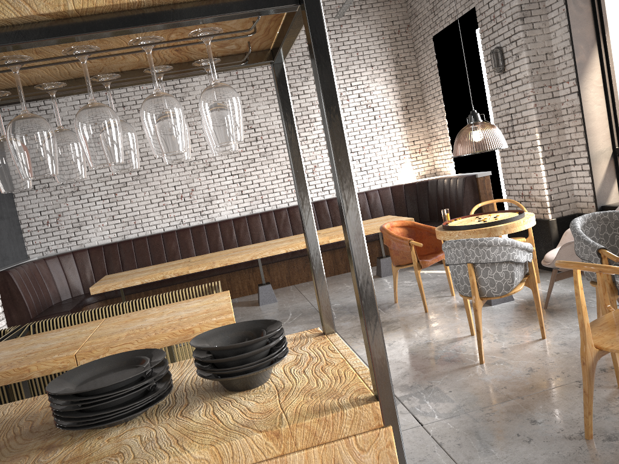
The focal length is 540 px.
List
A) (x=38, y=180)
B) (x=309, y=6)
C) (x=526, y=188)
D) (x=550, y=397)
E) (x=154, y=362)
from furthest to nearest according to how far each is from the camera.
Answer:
(x=38, y=180) > (x=526, y=188) > (x=550, y=397) > (x=154, y=362) > (x=309, y=6)

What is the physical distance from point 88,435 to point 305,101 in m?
8.05

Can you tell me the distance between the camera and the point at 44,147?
1.19 metres

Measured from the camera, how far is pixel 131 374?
143 cm

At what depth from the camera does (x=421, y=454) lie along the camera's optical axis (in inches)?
112

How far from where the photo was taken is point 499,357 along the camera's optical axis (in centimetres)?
392

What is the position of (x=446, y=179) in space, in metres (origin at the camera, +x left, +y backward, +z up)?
(-2.06, -8.06, 0.63)

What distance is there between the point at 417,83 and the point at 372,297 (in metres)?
8.66

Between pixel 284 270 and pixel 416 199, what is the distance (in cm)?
244

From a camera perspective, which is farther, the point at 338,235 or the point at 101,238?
the point at 101,238

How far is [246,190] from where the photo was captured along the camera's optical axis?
29.0 feet

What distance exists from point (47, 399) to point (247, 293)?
20.6ft

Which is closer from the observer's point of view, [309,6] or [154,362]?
[309,6]

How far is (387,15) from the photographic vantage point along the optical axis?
9127 millimetres

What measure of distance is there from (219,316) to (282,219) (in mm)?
4939

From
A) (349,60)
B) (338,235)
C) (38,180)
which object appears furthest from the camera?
(349,60)

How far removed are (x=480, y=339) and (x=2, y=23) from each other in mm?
3580

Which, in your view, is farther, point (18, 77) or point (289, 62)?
point (289, 62)

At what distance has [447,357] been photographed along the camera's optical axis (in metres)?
4.11

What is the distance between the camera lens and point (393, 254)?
18.2 ft

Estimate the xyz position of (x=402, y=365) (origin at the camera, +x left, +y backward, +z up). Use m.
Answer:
(-0.71, -4.13, -1.11)

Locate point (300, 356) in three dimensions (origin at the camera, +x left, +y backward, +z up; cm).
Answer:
(3, -161, -41)

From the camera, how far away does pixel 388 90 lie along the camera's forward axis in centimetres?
920
